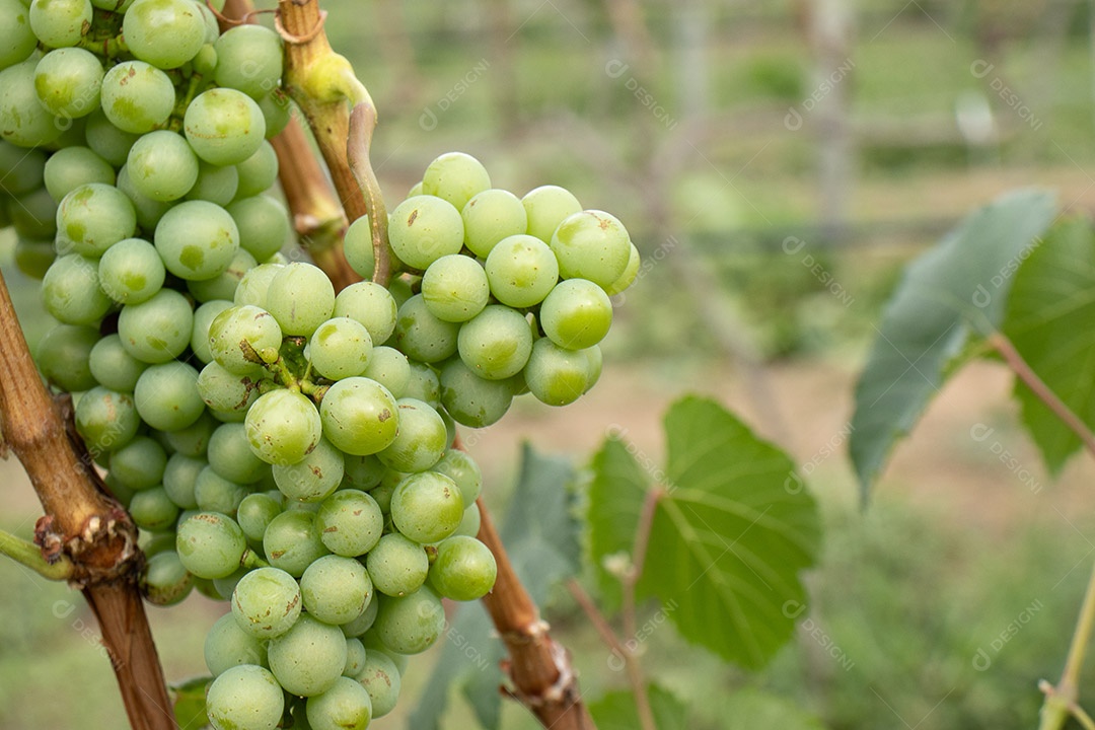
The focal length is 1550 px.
How much jaw opening does the single grape at pixel column 308, row 657 require?
0.012 m
What's the grasp width for the green grape at pixel column 196, row 239?
0.014 m
Please report the distance between the lens and the green grape at pixel column 196, row 239.
0.251 m
